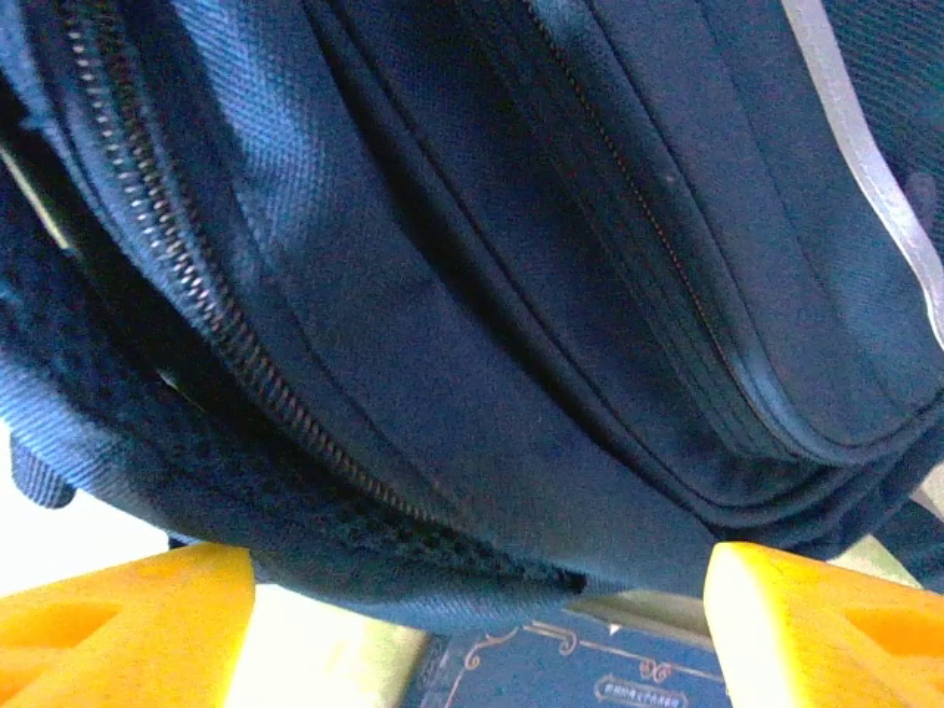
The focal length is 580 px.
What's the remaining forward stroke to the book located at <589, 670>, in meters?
0.033 m
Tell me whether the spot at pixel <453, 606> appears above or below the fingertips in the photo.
Below
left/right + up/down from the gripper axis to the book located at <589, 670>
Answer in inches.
Right by 1.3 in; down by 3.5 in
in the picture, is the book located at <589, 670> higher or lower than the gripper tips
Lower
